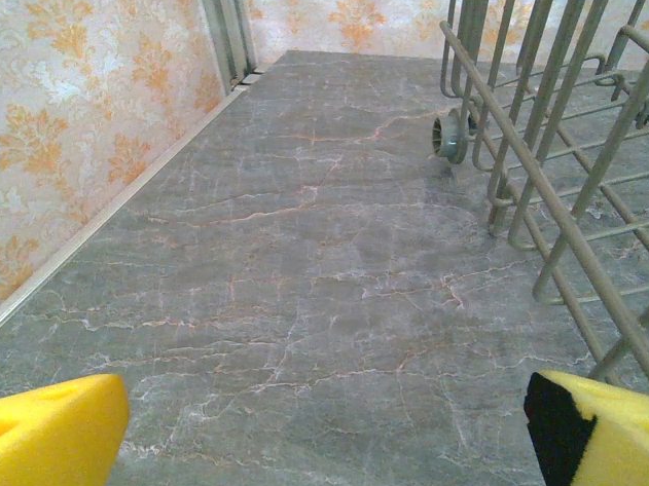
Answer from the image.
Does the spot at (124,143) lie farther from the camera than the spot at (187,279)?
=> yes
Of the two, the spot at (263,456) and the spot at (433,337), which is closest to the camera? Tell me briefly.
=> Should be the spot at (263,456).
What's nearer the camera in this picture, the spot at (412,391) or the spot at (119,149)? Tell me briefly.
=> The spot at (412,391).
